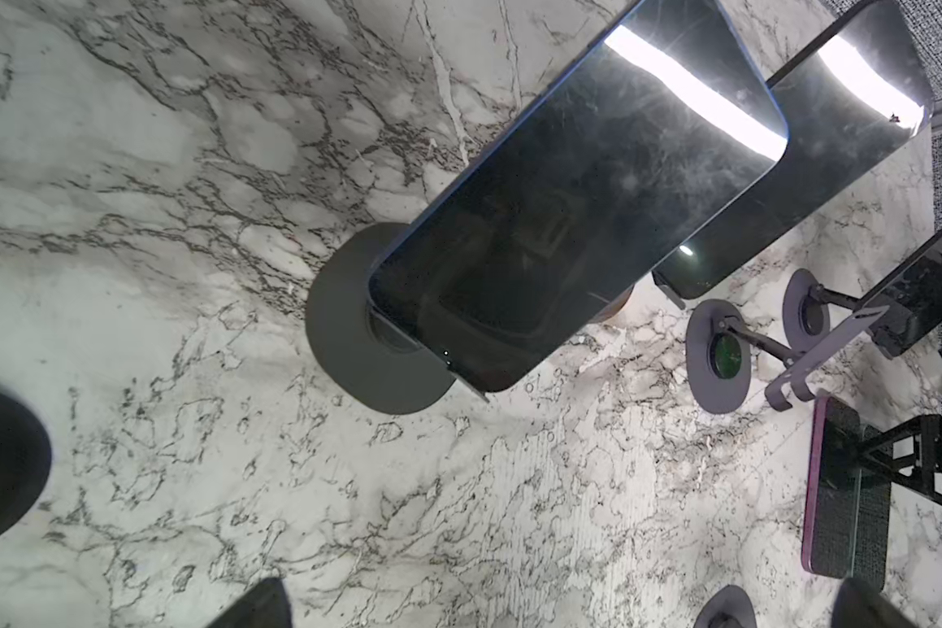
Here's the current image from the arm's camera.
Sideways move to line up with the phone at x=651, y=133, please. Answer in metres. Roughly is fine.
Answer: Should be 0.03 m to the right.
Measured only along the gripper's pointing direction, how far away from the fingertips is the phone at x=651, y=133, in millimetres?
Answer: 112 mm more.
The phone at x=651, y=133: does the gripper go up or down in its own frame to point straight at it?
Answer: You'd move up.
